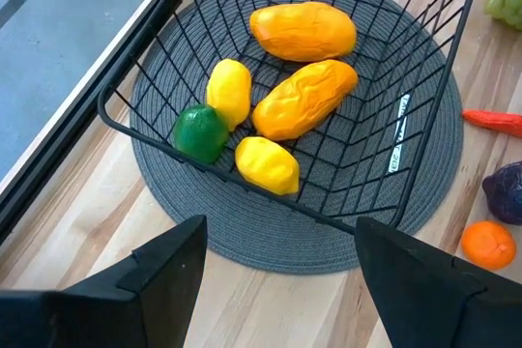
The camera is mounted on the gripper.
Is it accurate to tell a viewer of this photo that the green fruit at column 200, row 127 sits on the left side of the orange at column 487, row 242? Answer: yes
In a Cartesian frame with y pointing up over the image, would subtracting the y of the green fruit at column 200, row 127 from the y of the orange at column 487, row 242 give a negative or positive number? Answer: negative
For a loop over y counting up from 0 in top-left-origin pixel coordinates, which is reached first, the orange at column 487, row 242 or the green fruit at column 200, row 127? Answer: the green fruit
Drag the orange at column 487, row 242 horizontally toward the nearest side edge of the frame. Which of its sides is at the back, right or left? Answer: left
